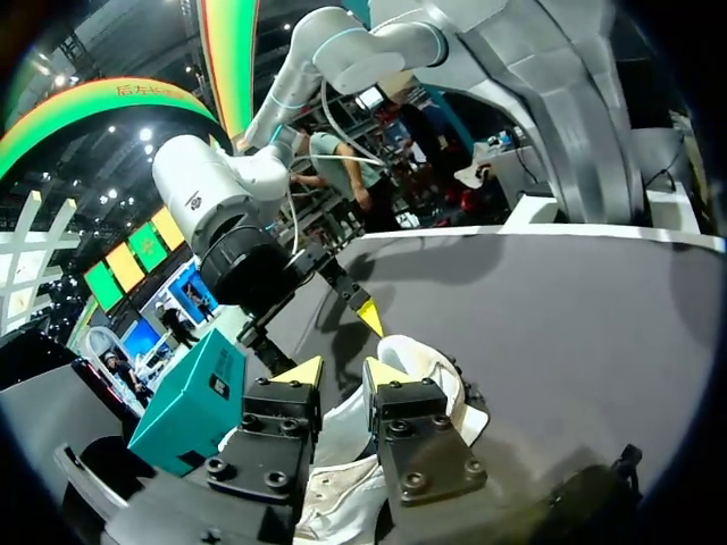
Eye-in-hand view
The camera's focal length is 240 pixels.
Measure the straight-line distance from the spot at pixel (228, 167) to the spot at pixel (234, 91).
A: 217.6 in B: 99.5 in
A: 217.6 in
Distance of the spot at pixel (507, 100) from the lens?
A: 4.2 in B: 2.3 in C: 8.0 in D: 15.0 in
D: 15.0 in
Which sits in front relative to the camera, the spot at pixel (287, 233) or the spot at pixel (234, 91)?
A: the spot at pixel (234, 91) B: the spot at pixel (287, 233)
B: the spot at pixel (287, 233)
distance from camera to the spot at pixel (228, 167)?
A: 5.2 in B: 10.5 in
B: 10.5 in
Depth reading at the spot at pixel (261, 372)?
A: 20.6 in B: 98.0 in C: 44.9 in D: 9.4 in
A: 20.6 in
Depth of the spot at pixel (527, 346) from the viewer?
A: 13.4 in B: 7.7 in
B: 7.7 in
